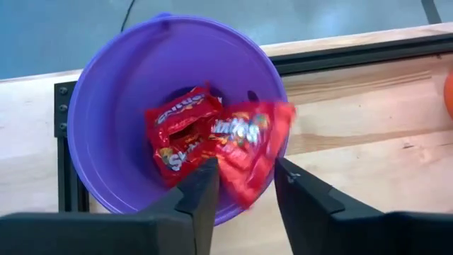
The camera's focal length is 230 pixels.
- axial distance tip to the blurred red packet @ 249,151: 3.9 centimeters
